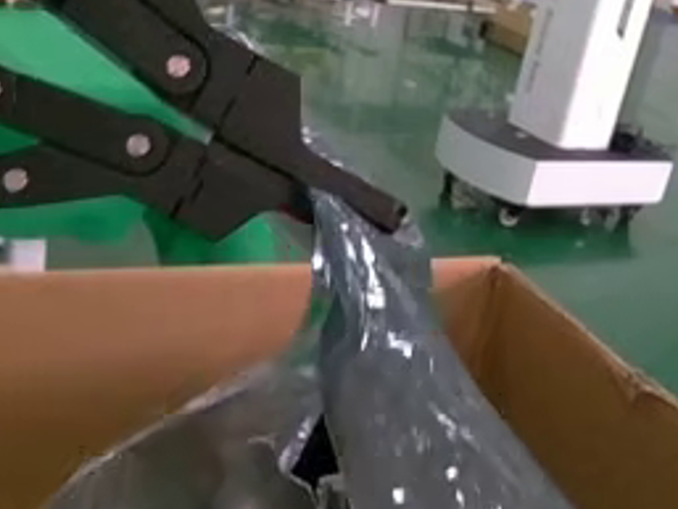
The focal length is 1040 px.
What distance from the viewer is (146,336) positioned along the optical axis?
505mm

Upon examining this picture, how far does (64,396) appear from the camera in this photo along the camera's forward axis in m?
0.499

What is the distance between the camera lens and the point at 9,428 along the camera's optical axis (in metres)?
0.494

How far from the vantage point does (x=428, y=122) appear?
4.103 metres

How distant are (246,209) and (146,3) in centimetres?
4.1

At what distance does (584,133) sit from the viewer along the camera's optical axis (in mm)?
3143

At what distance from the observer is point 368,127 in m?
3.925

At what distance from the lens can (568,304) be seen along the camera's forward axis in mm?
2715

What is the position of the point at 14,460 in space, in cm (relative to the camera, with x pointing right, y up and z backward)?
(-15.9, -10.1, -50.2)

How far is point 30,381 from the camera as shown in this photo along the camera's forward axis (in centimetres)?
48.9

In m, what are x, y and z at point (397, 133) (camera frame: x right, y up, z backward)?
(0.218, 0.454, -3.918)

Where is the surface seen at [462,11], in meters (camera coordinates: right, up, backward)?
(0.679, 1.328, -5.723)

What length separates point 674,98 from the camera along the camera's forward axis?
5.141 metres
